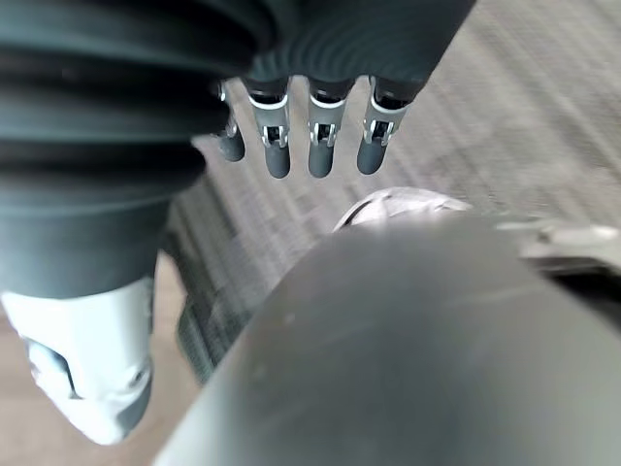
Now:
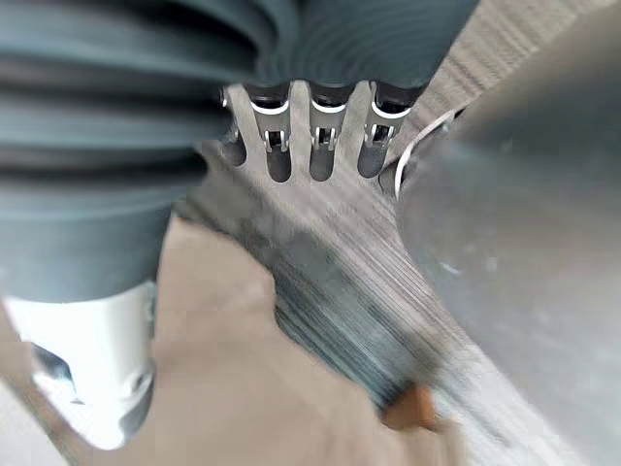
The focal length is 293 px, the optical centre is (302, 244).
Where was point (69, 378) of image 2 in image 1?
on the gripper
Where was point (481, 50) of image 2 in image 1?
[407, 158]
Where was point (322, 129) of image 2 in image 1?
on the gripper
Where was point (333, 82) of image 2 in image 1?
on the gripper
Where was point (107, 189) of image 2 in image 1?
on the gripper
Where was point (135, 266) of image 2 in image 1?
on the gripper
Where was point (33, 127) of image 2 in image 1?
on the gripper
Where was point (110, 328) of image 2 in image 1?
on the gripper
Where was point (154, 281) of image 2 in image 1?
on the gripper
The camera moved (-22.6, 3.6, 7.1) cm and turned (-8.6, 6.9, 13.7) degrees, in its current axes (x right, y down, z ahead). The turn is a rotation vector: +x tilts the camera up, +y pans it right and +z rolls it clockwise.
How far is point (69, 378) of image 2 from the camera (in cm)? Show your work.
In image 1: it moves with the camera, so can't triangulate
Depth by eye ≈ 7.3 cm
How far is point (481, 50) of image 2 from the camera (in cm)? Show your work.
In image 1: (407, 158)
Lens distortion: small
With the camera's turn undone = (407, 158) rotated by (8.6, -6.9, -13.7) degrees = (345, 92)
Disparity in x = 345 - 481 = -136 px
Pixels from centre = 345 - 302 = 43 px
Depth = (focal length * move right - pixels from centre * move ahead) / disparity = (293 * (-22.6) - 43 * 7.1) / (-136) = (-6621.8 - 305.3) / (-136) = -6927.1 / (-136) = 50.9 cm
